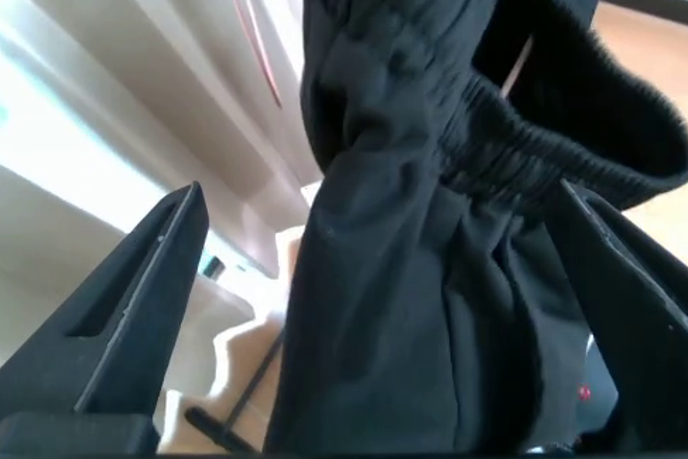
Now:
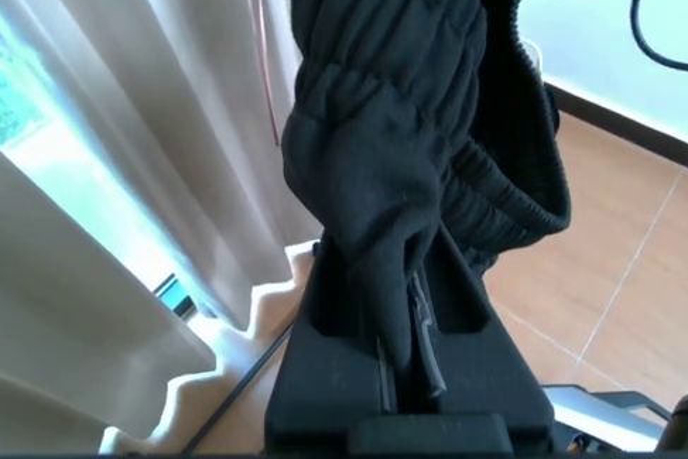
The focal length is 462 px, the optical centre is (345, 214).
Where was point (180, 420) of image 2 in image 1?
[234, 374]
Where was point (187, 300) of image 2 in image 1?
[214, 260]
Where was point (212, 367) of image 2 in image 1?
[251, 317]
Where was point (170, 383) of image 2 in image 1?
[216, 339]
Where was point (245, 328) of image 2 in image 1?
[275, 276]
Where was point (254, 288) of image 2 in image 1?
[277, 235]
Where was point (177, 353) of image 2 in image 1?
[216, 313]
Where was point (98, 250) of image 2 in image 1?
[115, 234]
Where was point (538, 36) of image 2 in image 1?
out of view
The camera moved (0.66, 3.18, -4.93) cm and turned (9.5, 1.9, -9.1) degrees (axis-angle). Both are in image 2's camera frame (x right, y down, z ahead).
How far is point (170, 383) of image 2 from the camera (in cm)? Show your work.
Same point in image 1: (216, 339)
Lens distortion: small
Corrected for the turn = (216, 339) rotated by (-9.5, -1.9, 9.1) degrees = (165, 402)
Disparity in y = 402 − 383 = 19 px
Pixels from centre = 402 − 214 = 188 px
Depth = (focal length × move down − pixels from centre × move ahead) / disparity = (462 × 3.18 − 188 × (-4.93)) / 19 = (1469.16 − (-926.84)) / 19 = 2396 / 19 = 126.1 cm
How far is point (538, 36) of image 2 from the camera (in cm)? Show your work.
Same point in image 1: out of view, so can't triangulate
Estimated depth ≈ 159.3 cm
